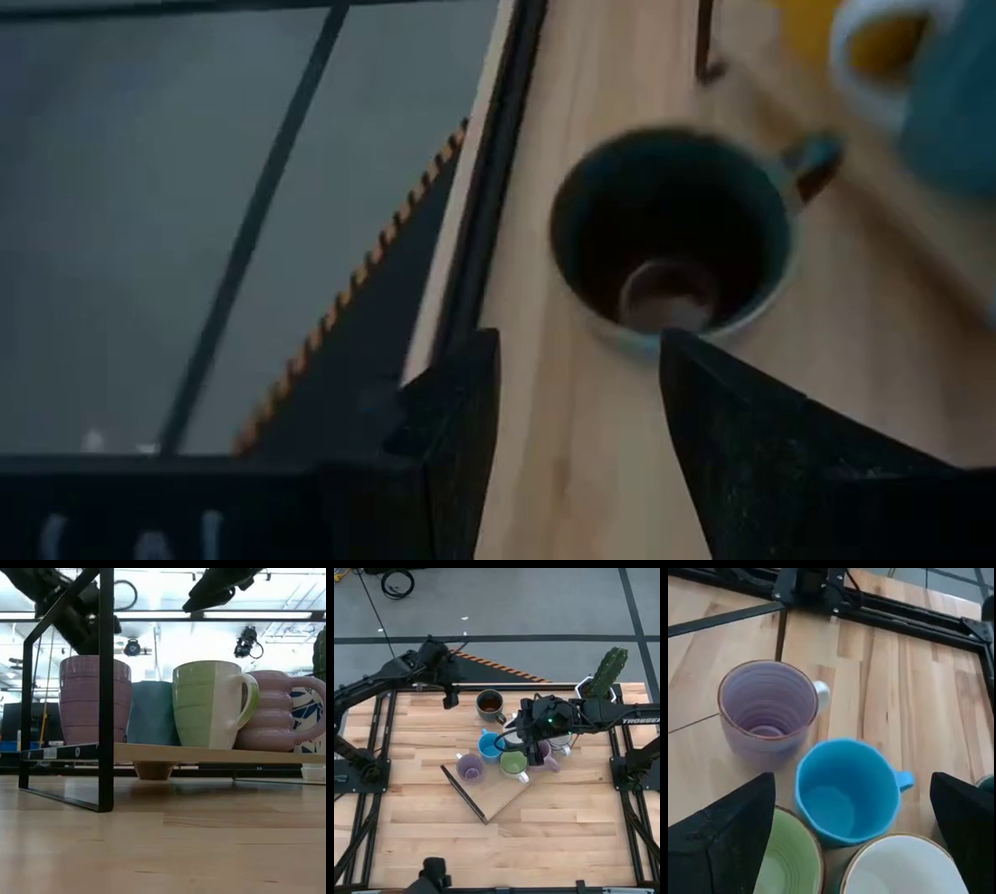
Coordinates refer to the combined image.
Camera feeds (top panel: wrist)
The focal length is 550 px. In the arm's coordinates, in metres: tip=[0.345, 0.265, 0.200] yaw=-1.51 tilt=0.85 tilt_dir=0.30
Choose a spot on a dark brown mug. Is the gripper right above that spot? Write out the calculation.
Dark brown mug: at (674, 266)
Spot straight below the gripper: (661, 466)
Gap right in the image ≈ 0.018 m
Gap up in the image ≈ 0.100 m
Image right, in the arm's axes = (cos(yaw), sin(yaw)) = (cos(-1.51), sin(-1.51)) = (0.061, -0.998)
Image up, in the arm's axes = (-sin(yaw), cos(yaw)) = (0.998, 0.061)
Move = gap right × image right + gap up × image up = 0.018 × (0.061, -0.998) + 0.100 × (0.998, 0.061) = (0.101, -0.012) m
New position = tip + move = (0.345, 0.265) + (0.101, -0.012) = (0.446, 0.253) m
Length of the move = √(0.101² + (-0.012)²) = 0.102 m
Lined up (within 0.02 m)? 0.102 ≥ 0.02, so no
